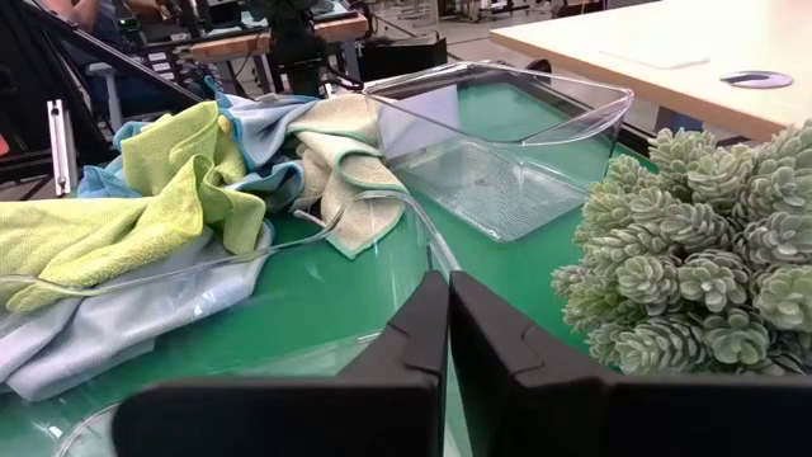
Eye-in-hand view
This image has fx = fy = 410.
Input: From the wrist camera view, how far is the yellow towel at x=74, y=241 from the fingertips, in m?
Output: 0.359
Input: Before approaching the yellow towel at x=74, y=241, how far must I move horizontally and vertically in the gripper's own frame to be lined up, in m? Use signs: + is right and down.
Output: [-0.282, 0.070]
